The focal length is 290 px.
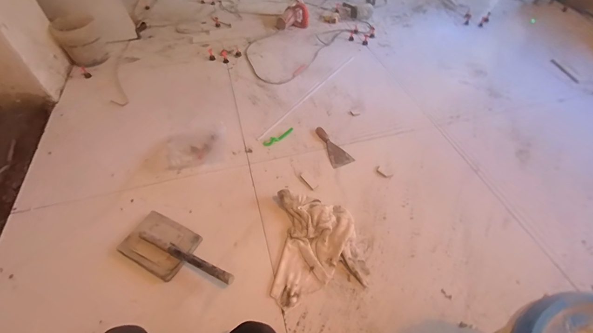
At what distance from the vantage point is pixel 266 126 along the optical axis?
1180 mm

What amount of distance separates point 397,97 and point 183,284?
43.01 inches

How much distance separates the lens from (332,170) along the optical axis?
3.416 ft

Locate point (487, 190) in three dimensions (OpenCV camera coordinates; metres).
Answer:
(0.627, 0.080, 0.947)

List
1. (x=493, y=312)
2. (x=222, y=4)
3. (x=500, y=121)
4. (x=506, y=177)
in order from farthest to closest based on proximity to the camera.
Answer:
(x=222, y=4), (x=500, y=121), (x=506, y=177), (x=493, y=312)

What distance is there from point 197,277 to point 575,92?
163.6 centimetres

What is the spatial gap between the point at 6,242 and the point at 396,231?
1.169 metres

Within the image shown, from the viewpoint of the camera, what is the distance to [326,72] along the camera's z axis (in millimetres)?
1404

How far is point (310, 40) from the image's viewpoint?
1.600 m

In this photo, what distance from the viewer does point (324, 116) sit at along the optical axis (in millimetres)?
1215

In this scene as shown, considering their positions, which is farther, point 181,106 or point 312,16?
point 312,16

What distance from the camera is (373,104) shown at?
1.246m

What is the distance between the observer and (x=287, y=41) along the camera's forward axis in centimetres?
160.9

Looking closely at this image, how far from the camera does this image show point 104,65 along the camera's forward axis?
4.683 feet

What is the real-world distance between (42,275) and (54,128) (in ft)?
2.046

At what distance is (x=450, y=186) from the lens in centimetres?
96.5

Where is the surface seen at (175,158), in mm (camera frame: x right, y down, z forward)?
(-441, -28, 1053)

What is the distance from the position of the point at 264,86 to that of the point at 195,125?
39.2 centimetres

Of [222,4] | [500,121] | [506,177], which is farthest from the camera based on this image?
[222,4]

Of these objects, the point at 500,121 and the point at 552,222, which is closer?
the point at 552,222

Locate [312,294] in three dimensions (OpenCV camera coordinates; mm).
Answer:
(43, 344, 775)

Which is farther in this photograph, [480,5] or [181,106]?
[480,5]

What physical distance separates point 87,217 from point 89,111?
1.784 ft
